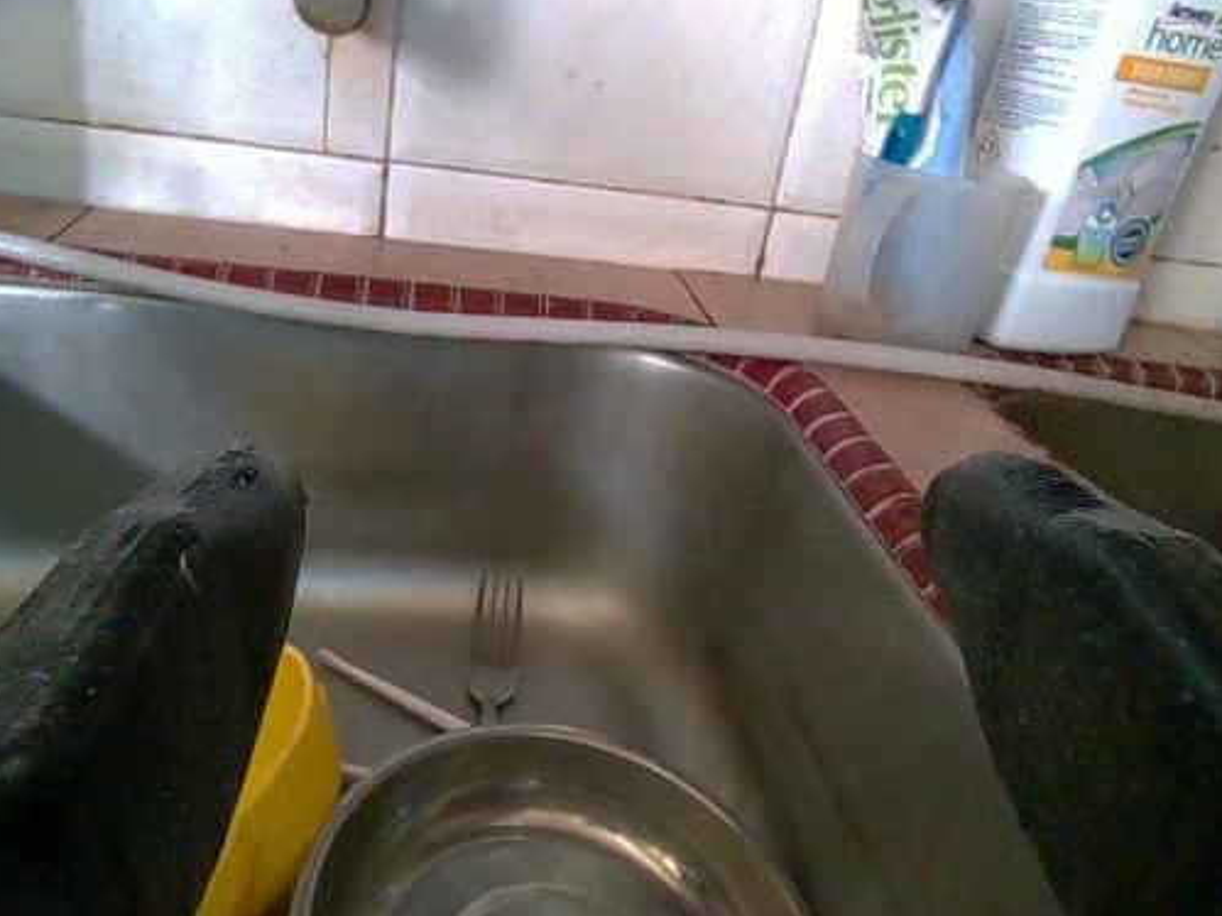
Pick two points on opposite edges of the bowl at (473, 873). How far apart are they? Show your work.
Physical size: about 15.2 cm
Endpoints: (302, 873), (779, 873)
Size in the image = 779 - 302 = 477 px
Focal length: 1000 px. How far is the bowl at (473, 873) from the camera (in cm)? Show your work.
Distance = focal length * physical size / size in the image = 1000 * 15.2 / 477 = 31.9 cm
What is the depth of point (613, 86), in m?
0.457
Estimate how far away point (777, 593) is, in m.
0.358
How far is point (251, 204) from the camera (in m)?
0.460
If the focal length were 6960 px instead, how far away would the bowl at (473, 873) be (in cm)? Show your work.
Distance = focal length * physical size / size in the image = 6960 * 15.2 / 477 = 221.8 cm
